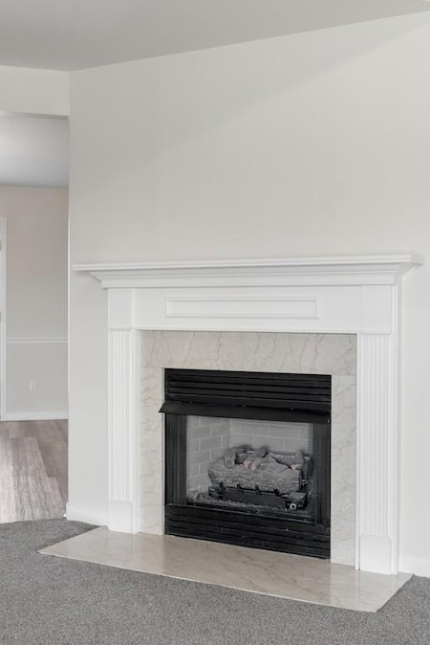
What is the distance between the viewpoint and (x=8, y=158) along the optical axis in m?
7.02

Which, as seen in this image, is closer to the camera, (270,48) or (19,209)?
(270,48)

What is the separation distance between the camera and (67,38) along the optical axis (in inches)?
152

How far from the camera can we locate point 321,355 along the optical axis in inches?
147

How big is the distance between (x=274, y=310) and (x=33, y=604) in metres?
1.66

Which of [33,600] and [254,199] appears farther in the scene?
[254,199]

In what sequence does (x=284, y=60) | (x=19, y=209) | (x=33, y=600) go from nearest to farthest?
(x=33, y=600), (x=284, y=60), (x=19, y=209)

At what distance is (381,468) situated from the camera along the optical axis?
3511 millimetres

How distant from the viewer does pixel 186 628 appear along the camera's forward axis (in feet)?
9.51

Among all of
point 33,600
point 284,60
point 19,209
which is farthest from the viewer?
point 19,209

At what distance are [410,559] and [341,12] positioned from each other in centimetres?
238

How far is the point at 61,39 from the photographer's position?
153 inches

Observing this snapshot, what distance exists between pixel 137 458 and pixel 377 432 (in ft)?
4.37

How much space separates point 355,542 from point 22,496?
7.85 ft

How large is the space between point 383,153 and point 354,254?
451 mm

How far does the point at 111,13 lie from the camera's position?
354 centimetres

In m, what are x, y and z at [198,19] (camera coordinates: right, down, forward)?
(-0.07, -1.32, 3.60)

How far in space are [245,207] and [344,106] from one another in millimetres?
655

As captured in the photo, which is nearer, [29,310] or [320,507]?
[320,507]

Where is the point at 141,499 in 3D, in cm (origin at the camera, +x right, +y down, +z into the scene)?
(-38, 92, 419)

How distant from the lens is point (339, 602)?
10.3 ft

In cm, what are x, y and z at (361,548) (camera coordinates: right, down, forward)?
(66, 101, 355)

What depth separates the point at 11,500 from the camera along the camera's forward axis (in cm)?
500
